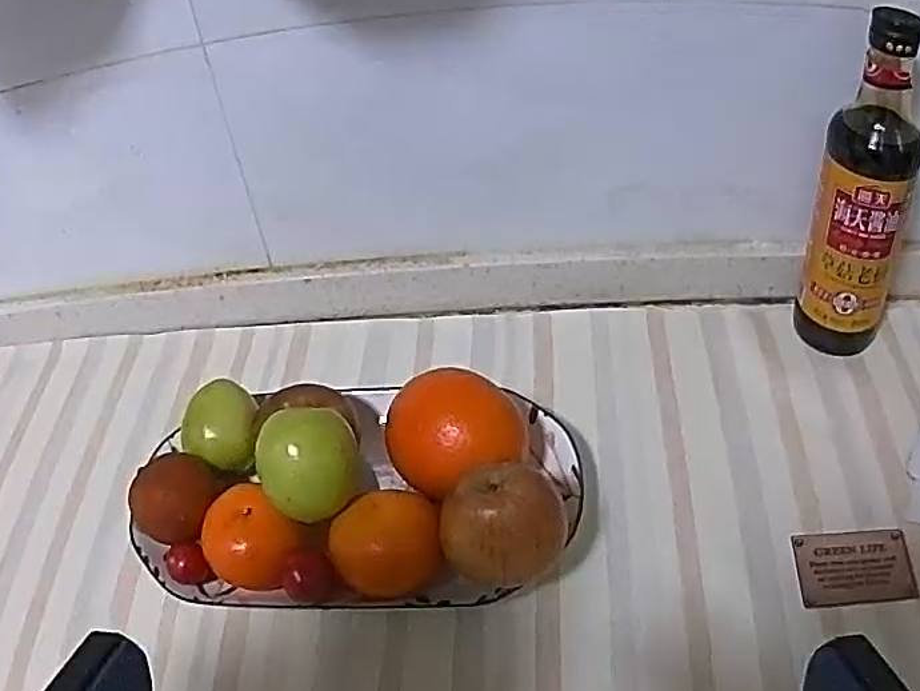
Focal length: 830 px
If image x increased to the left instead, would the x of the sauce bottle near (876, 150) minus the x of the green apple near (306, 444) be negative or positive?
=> negative
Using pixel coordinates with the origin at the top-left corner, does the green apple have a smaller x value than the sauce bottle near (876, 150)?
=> yes
